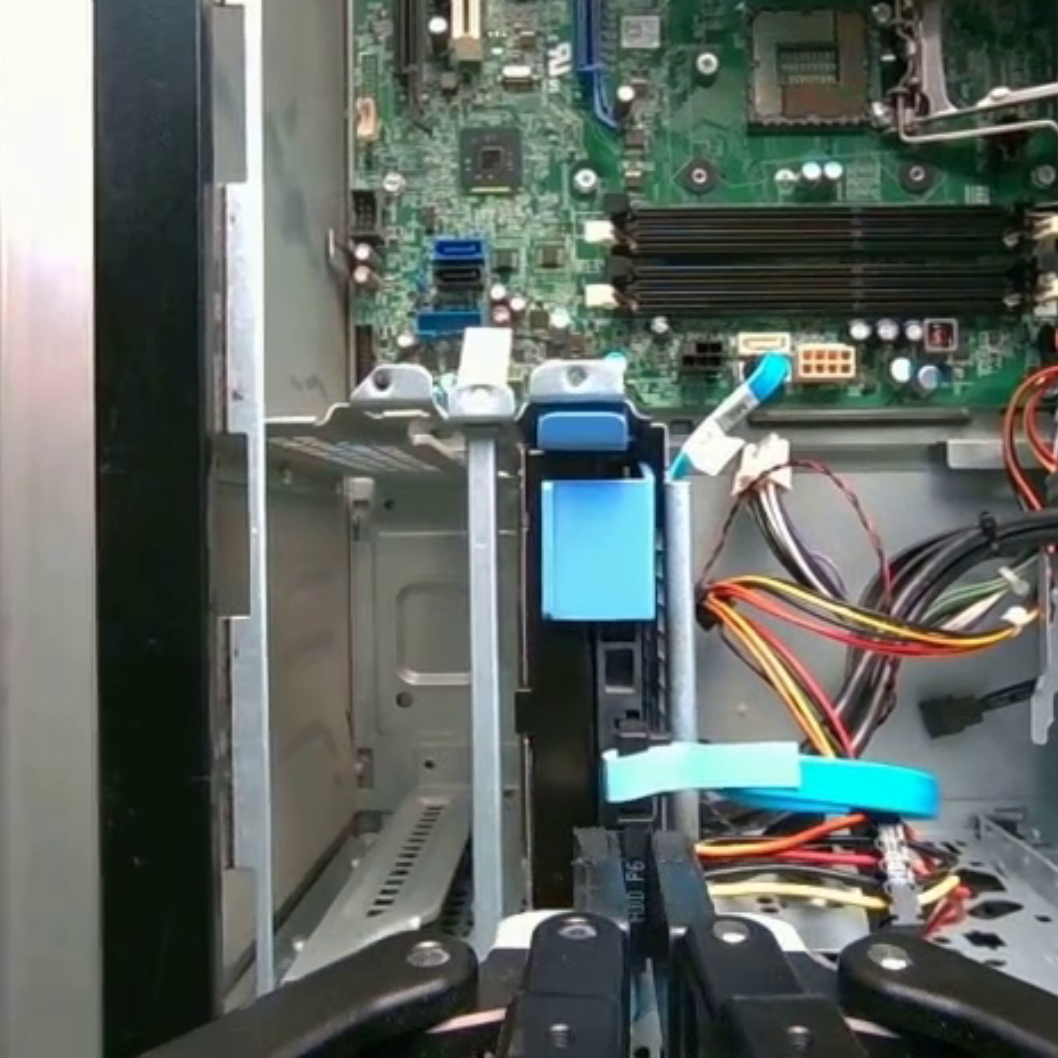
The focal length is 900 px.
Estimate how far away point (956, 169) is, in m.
0.307
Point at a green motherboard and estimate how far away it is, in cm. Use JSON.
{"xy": [610, 92], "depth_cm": 31.0}
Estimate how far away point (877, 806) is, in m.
0.161
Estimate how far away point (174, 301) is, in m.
0.151
